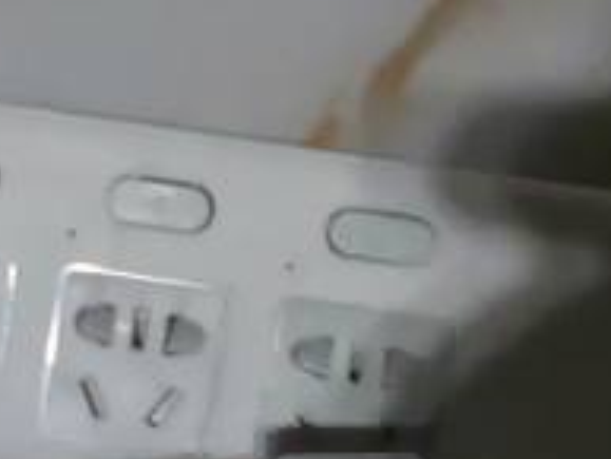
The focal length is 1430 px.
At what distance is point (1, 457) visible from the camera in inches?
10.57

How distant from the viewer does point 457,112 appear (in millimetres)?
305

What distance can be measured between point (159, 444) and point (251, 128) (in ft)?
0.236

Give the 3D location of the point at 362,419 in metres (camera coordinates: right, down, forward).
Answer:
(0.011, 0.036, 0.272)

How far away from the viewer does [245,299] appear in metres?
0.270

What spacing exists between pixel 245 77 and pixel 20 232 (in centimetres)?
6.3

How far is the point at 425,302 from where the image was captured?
27.3cm

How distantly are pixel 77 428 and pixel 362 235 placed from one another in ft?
0.214

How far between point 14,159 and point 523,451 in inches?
4.35

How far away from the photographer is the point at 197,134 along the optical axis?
0.272 m

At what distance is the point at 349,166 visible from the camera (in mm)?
273

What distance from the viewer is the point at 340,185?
10.72 inches

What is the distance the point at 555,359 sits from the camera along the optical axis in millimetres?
275

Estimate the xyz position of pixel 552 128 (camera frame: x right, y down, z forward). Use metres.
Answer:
(0.050, -0.021, 0.306)

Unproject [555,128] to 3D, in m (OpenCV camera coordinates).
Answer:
(0.051, -0.021, 0.306)

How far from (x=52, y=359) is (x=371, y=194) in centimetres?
6.8

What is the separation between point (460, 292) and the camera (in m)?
0.273

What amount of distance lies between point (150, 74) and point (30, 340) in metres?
0.066
